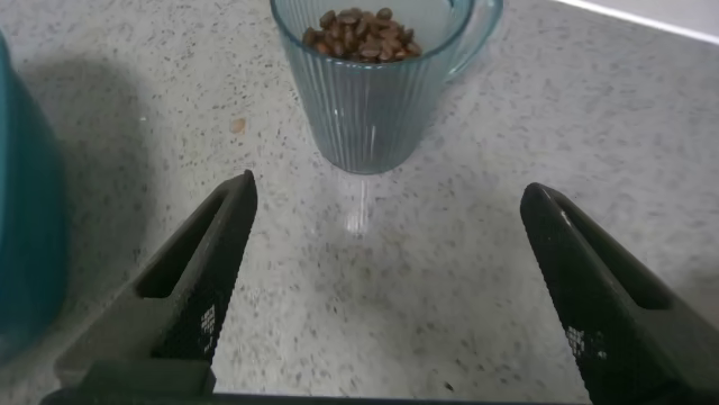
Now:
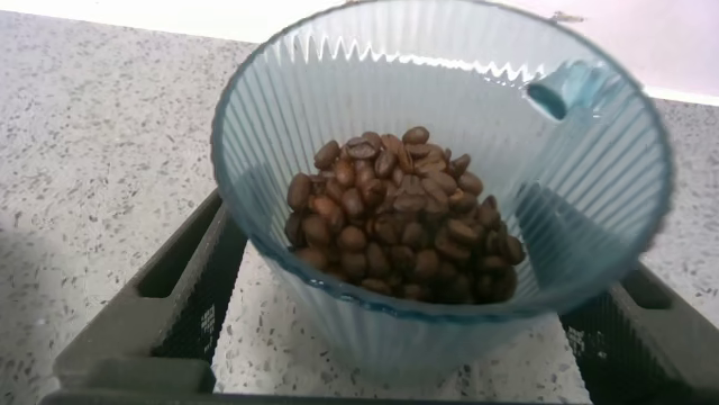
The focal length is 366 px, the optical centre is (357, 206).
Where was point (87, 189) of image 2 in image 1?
[160, 37]
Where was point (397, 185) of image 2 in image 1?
[365, 42]
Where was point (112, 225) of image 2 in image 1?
[181, 64]
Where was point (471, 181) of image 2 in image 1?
[414, 47]
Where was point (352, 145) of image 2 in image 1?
[343, 15]
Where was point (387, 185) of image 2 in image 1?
[360, 42]
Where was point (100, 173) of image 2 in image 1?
[168, 27]
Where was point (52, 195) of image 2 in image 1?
[136, 39]
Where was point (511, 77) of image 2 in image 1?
out of view
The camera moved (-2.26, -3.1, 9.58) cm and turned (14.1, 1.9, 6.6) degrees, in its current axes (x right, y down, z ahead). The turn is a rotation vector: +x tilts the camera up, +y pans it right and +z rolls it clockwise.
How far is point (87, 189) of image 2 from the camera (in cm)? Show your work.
Match in image 1: (160, 37)
Lens distortion: small
Corrected for the turn = (160, 37) rotated by (-14.1, -1.9, -6.6) degrees = (146, 157)
Parallax in x = 146 - 87 = 59 px
Pixels from centre = 146 - 357 = -211 px
Depth = (focal length × move right - pixels from centre × move ahead) / parallax = (366 × (-2.26) - (-211) × 9.58) / 59 = (-827.16 - (-2021.38)) / 59 = 1194.22 / 59 = 20.2 cm
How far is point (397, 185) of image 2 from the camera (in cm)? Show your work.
Match in image 1: (365, 42)
Lens distortion: small
Corrected for the turn = (365, 42) rotated by (-14.1, -1.9, -6.6) degrees = (340, 142)
Parallax in x = 340 - 397 = -57 px
Pixels from centre = 340 - 357 = -17 px
Depth = (focal length × move right - pixels from centre × move ahead) / parallax = (366 × (-2.26) - (-17) × 9.58) / (-57) = (-827.16 - (-162.86)) / (-57) = -664.3 / (-57) = 11.7 cm
